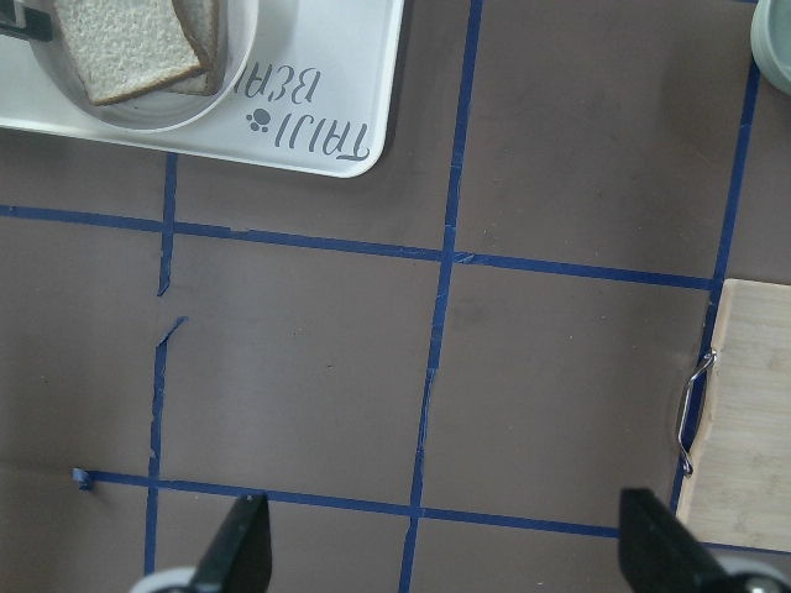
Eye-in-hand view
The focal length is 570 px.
What's the sideways correction so the jaws line up with the bread at [130, 48]? [millimetres] A rough figure will do.
=> left by 221
In the wrist-mounted camera's frame, is an up or a down shift needed to point at the bread at [130, 48]?
=> up
